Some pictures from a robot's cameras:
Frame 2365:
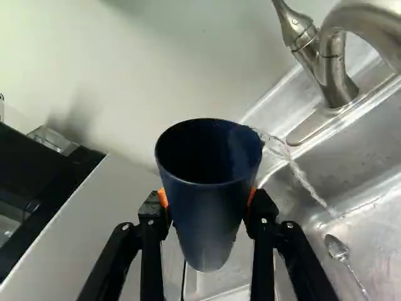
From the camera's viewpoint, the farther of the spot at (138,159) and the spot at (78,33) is the spot at (138,159).
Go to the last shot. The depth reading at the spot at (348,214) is 0.358 metres.
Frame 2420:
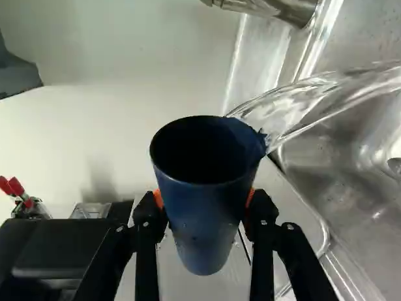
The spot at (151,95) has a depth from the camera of 0.403 metres.
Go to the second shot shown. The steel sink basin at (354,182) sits 0.258 metres from the camera.
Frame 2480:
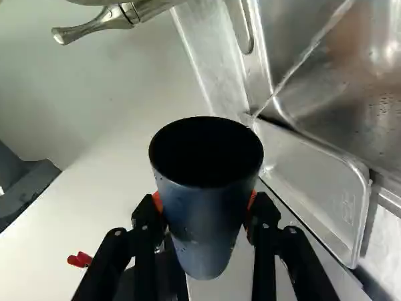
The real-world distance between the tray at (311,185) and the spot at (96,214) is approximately 0.608 metres.
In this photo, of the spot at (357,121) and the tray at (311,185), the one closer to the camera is the spot at (357,121).
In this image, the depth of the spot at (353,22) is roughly 0.252 metres.
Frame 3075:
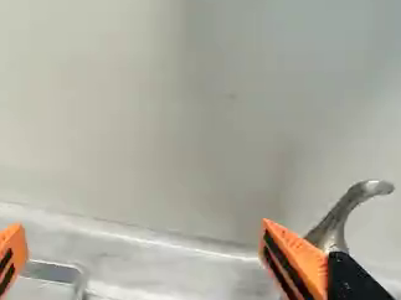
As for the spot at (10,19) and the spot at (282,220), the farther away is the spot at (282,220).
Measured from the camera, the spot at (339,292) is 0.124 metres away.
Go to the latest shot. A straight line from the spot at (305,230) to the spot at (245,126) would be 0.168 metres long.
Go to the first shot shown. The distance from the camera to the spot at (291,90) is 0.371 metres.
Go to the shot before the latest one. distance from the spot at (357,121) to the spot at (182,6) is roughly 0.370 metres
